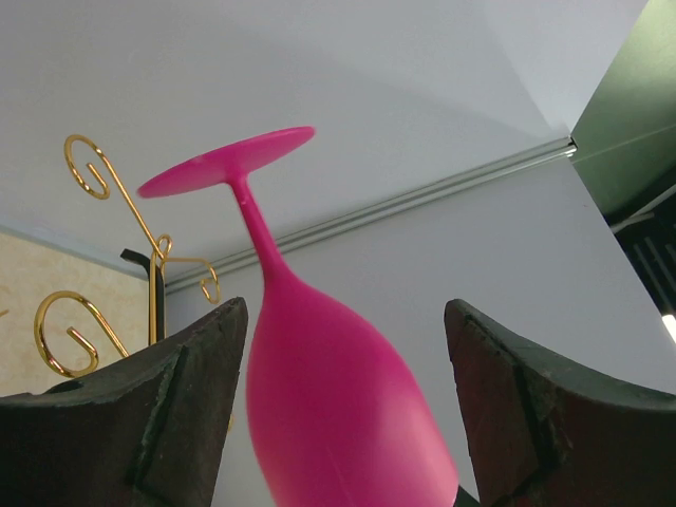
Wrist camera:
Input: Need depth of the spot at pixel [297, 322] from the camera. (in centimeters)
Output: Approximately 17.1 cm.
Input: I need to know if the spot at pixel [640, 99] is closer than 200 cm to the camera.
Output: yes
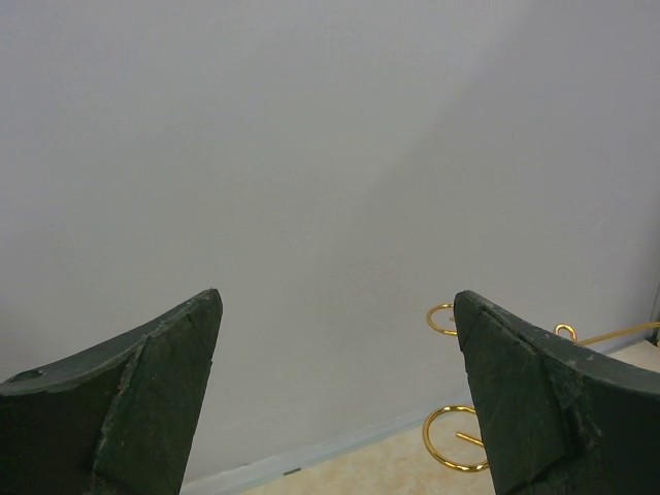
Input: Need depth of the spot at pixel [503, 170] from the camera. (in centimeters)
Output: Approximately 54.5 cm.
Input: I need to know if the spot at pixel [331, 128] is closer than 23 cm to the camera.
Output: no
